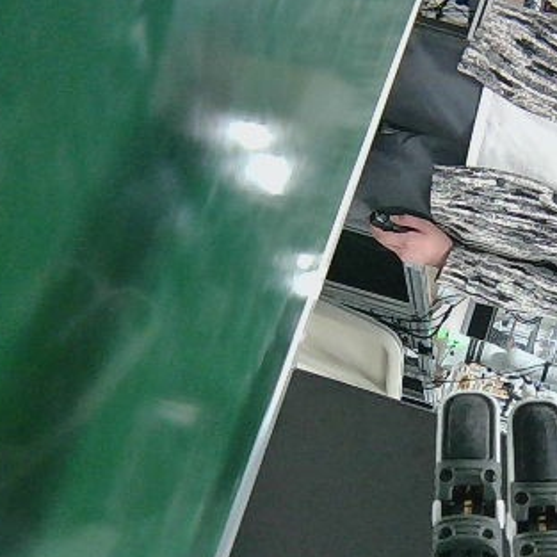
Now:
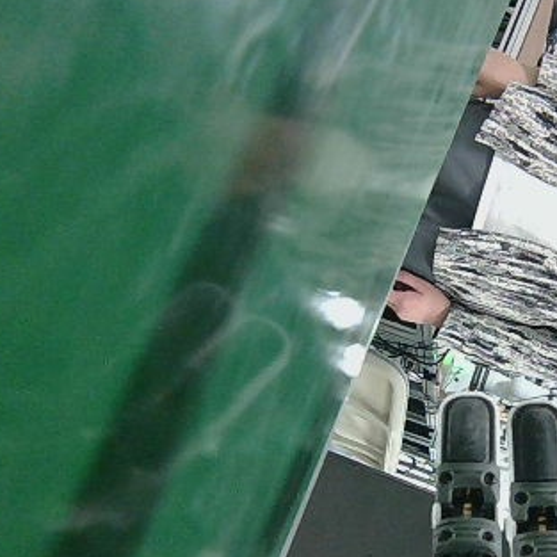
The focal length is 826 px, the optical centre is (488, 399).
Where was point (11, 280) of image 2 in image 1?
out of view
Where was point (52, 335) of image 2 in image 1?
out of view
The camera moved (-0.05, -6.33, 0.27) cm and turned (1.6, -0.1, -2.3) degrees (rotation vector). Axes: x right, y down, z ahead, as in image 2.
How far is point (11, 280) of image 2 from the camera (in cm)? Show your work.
Same point in image 1: out of view, so can't triangulate
Depth ≈ 6.5 cm
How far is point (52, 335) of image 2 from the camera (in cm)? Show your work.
Same point in image 1: out of view, so can't triangulate
Depth ≈ 7.5 cm
